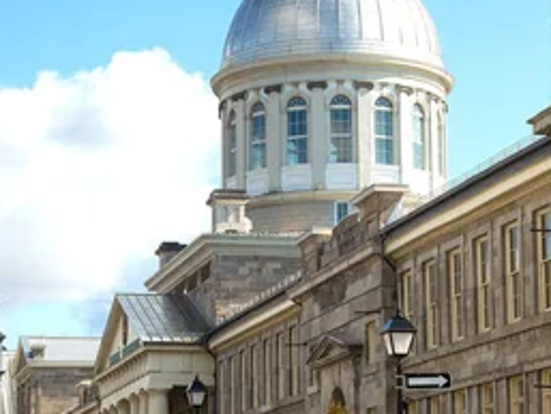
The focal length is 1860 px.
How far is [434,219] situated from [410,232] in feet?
6.67

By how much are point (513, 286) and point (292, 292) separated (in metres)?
19.5

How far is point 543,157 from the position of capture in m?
40.2

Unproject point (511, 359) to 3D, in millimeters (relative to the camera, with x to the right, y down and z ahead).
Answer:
(5416, 3505, 42584)

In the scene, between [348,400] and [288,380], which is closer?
[348,400]

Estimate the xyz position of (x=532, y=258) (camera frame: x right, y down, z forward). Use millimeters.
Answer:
(5813, 1166, 41865)

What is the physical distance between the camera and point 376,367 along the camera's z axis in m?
51.3

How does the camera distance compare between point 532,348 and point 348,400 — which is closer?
point 532,348

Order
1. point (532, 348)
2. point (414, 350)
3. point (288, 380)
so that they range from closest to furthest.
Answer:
point (532, 348)
point (414, 350)
point (288, 380)

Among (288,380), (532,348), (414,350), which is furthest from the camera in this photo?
(288,380)

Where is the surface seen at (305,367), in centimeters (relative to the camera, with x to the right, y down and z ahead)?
(100, 538, 6238)

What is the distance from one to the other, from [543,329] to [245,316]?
3340 centimetres

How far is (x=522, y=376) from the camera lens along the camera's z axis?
42099mm

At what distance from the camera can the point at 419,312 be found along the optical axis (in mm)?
49601

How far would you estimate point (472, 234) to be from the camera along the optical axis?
4586 centimetres

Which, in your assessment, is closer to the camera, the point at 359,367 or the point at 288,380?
the point at 359,367

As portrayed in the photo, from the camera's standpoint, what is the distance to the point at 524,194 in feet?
138

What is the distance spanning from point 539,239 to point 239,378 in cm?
3587

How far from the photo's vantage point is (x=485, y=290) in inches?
1781

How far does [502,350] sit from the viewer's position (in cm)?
4316

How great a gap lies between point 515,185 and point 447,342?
6822mm

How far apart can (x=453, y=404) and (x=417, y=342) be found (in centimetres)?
334

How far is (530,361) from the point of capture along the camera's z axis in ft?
136
